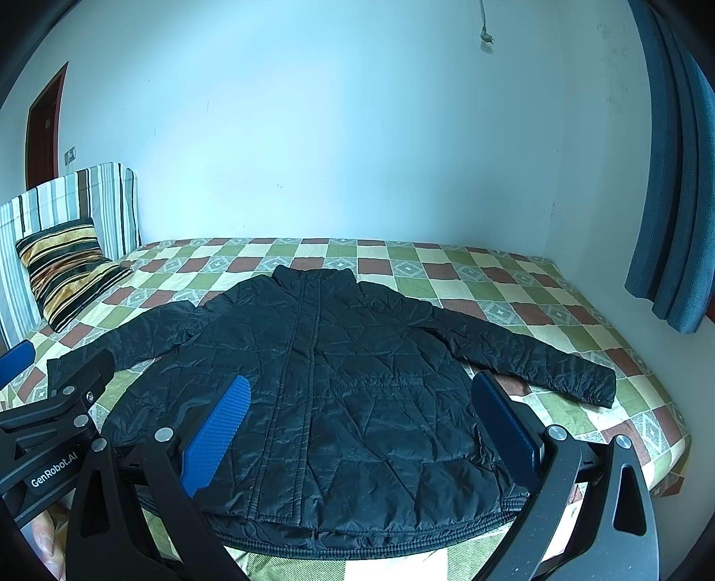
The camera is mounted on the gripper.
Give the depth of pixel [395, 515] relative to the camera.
20.7 cm
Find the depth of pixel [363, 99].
76.8 cm
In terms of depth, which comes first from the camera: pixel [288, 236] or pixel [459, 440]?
Pixel [459, 440]
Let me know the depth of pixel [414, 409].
34.6 cm
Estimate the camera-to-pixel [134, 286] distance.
65.0 cm
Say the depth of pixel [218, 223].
99.3 cm
